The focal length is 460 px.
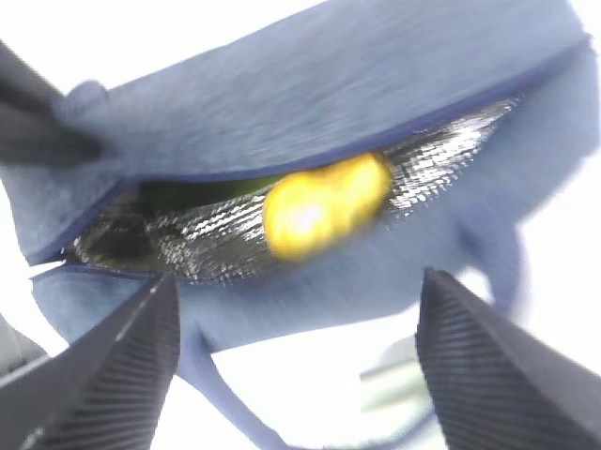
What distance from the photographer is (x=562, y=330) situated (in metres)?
0.31

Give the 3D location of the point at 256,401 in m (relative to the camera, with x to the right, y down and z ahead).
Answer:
(-0.033, 0.140, 0.334)

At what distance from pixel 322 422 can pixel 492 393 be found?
10.71 inches

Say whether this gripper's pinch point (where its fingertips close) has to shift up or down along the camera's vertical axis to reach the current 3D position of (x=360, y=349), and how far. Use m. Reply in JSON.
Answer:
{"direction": "down", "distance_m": 0.075}

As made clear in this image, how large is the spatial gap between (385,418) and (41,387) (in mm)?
291

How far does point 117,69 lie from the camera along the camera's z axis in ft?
1.27

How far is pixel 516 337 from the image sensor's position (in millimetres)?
86

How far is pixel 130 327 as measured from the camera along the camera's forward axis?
0.09 metres

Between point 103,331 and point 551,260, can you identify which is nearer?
point 103,331

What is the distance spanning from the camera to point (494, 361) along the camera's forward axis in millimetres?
81

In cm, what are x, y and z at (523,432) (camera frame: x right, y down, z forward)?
(3.3, 3.4, 7.0)

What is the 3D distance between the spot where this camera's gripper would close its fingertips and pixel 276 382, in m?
0.24

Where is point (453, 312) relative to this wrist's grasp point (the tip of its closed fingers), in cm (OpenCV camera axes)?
(3.3, -0.3, -2.3)

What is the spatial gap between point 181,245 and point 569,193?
0.912ft

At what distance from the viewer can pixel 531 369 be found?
0.07 m

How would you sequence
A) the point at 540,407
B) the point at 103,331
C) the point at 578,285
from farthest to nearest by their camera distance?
the point at 578,285 → the point at 103,331 → the point at 540,407

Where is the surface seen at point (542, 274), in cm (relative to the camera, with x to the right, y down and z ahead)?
(16.4, 4.5, 31.8)

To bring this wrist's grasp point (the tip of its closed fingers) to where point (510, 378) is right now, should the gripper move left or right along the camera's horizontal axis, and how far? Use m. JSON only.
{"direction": "right", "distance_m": 0.034}

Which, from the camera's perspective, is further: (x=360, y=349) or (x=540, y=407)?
(x=360, y=349)

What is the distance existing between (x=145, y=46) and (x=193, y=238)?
0.17m

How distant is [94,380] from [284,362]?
27.5cm

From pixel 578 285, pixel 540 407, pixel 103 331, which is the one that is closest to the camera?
pixel 540 407

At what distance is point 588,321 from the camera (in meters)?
0.31

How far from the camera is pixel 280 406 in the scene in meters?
0.33

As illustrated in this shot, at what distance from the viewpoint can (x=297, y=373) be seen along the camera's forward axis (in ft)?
1.09

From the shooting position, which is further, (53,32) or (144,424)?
(53,32)

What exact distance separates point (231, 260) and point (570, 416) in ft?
0.95
